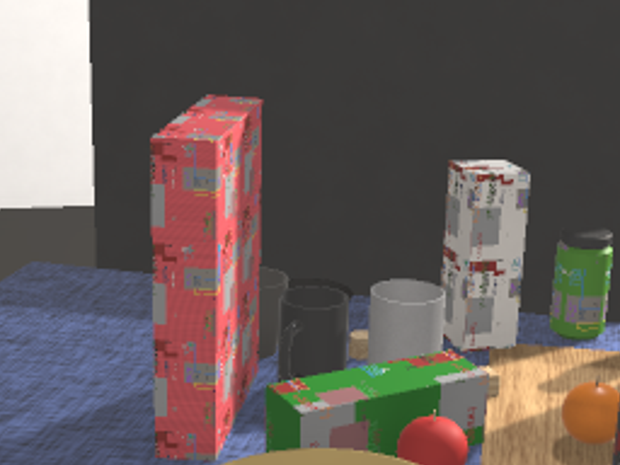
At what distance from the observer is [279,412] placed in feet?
3.50

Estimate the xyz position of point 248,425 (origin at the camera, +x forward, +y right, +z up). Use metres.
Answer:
(1.175, -0.057, -0.184)

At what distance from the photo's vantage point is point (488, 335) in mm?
1363

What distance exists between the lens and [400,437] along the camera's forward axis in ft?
3.46

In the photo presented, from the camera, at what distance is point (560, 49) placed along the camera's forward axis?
161.2 centimetres

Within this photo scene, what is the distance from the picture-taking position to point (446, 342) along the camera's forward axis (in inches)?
54.79

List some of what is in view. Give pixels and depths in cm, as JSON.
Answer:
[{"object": "box", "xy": [376, 403], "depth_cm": 106.4}]

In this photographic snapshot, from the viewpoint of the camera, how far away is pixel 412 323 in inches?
48.68

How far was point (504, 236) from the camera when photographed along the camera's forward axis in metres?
1.33

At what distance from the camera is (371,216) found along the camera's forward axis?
5.712 feet
